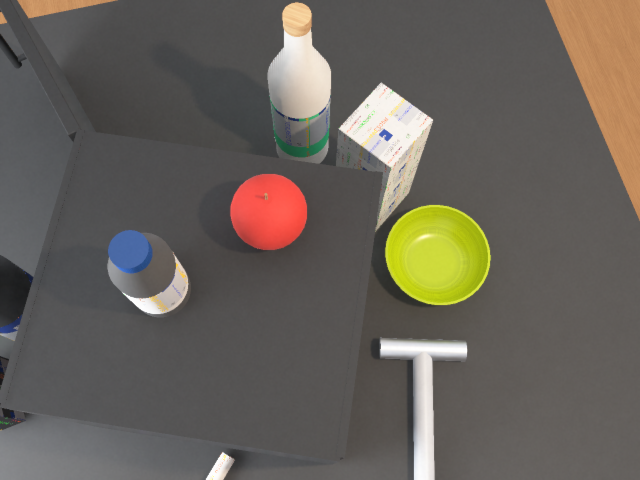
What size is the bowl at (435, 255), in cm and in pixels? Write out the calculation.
Real size ≈ 13.6 cm
Opposite edges: (386, 255), (489, 255)
Size in pixels = 489 − 386 = 103 px
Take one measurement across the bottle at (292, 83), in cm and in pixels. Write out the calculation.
Real size ≈ 7.3 cm
Opposite edges: (268, 83), (330, 83)
Size in pixels = 330 − 268 = 62 px
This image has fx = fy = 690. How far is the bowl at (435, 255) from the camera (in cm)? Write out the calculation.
Depth = focal length × real size ÷ size in pixels = 690 × 13.6 ÷ 103 = 91.1 cm
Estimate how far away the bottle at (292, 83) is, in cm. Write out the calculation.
Depth = focal length × real size ÷ size in pixels = 690 × 7.3 ÷ 62 = 81.2 cm
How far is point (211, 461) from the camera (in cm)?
85.6
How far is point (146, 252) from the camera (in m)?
0.51
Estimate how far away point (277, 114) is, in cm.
85.6
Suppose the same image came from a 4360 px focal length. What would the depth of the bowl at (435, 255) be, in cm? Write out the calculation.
Depth = focal length × real size ÷ size in pixels = 4360 × 13.6 ÷ 103 = 575.7 cm
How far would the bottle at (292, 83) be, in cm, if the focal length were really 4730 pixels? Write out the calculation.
Depth = focal length × real size ÷ size in pixels = 4730 × 7.3 ÷ 62 = 556.9 cm
